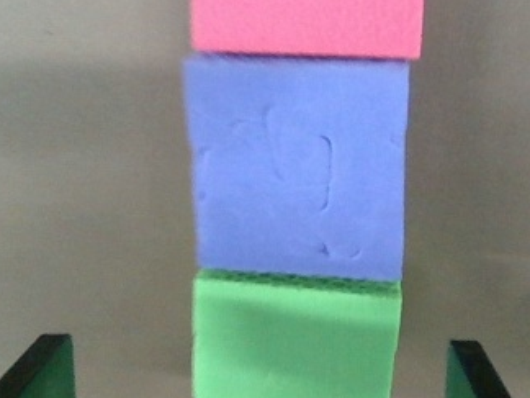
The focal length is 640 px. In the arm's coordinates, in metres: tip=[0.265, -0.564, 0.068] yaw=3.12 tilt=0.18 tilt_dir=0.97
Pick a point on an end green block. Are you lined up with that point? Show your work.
End green block: at (295, 372)
Where the gripper would land: (269, 341)
Offset right in the picture ≈ 0.007 m
Offset up in the picture ≈ -0.010 m
Picture right, in the arm's axes = (cos(yaw), sin(yaw)) = (cos(3.12), sin(3.12)) = (-1.000, 0.022)
Picture up, in the arm's axes = (-sin(yaw), cos(yaw)) = (-0.022, -1.000)
Move = offset right × picture right + offset up × picture up = 0.007 × (-1.000, 0.022) + (-0.010) × (-0.022, -1.000) = (-0.007, 0.010) m
Target = tip + move = (0.265, -0.564) + (-0.007, 0.010) = (0.258, -0.554) m
Distance to move = √((-0.007)² + 0.010²) = 0.012 m
Lined up (within 0.02 m)? 0.012 < 0.02, so yes
